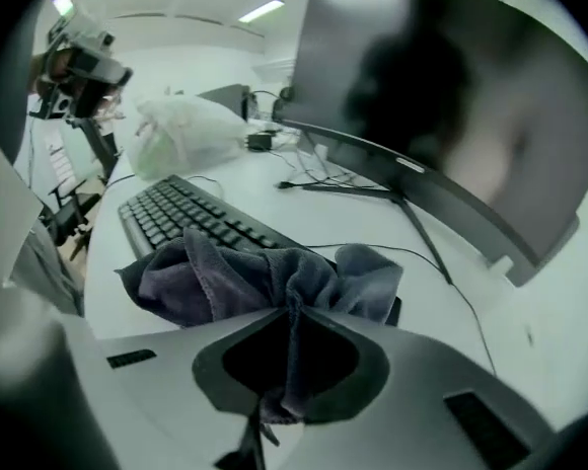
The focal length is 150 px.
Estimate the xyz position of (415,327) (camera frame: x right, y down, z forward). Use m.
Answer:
(0.137, 0.107, 0.131)

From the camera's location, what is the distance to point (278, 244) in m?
0.163

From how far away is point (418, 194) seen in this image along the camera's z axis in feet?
0.978

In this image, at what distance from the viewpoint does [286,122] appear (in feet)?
1.062

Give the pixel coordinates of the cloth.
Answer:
(262, 272)

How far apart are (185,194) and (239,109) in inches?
26.41

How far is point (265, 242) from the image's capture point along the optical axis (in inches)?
6.37

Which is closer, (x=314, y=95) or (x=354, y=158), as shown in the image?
(x=314, y=95)

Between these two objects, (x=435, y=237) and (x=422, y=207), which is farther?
(x=422, y=207)

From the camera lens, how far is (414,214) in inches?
10.17

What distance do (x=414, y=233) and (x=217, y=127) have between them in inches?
19.51

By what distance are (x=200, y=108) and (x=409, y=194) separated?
0.538 meters

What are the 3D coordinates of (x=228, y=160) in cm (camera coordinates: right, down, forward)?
(-18.7, -21.1, 38.9)

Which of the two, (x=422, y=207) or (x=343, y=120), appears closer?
(x=343, y=120)

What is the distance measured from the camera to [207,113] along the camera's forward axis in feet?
0.889

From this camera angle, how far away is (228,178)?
316 millimetres

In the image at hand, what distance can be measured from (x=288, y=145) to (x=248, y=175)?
0.279 m

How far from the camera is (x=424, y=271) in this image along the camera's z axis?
0.614 feet
